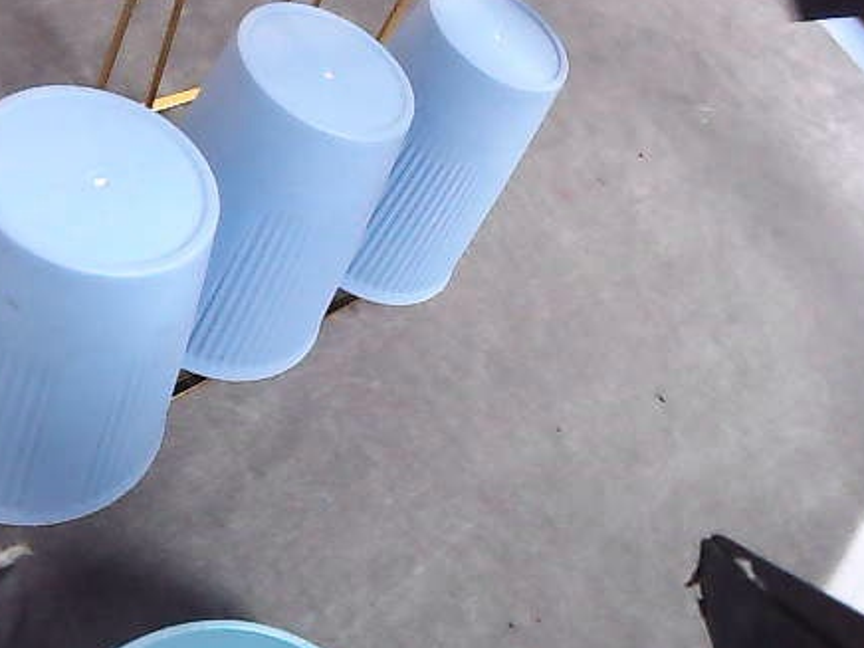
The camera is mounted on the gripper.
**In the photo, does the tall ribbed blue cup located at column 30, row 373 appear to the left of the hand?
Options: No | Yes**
Yes

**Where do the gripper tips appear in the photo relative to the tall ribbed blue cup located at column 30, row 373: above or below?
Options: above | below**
below

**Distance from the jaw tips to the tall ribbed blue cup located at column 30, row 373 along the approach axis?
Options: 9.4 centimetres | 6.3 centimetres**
9.4 centimetres

